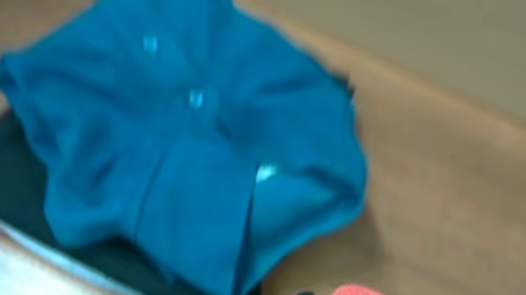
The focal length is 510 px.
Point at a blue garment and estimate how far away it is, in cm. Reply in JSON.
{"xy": [186, 118], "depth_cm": 39.2}
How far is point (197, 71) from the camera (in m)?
0.412
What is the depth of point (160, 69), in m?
0.408
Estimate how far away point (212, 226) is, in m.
0.349
